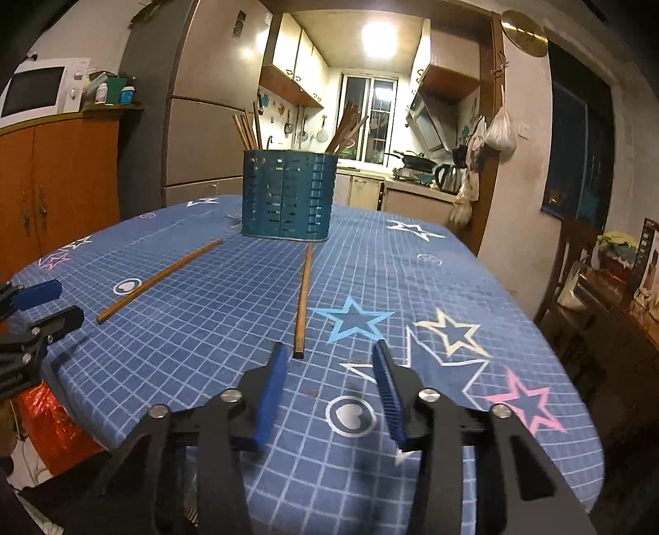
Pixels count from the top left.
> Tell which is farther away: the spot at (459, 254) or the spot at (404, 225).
the spot at (404, 225)
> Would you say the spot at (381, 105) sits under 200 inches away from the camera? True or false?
true
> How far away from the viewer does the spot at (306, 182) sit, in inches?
14.0 inches
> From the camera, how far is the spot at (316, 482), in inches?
3.4 inches
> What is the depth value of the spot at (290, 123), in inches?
112.1 inches
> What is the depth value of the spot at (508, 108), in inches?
33.5 inches
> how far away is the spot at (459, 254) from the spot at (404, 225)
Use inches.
7.5 inches
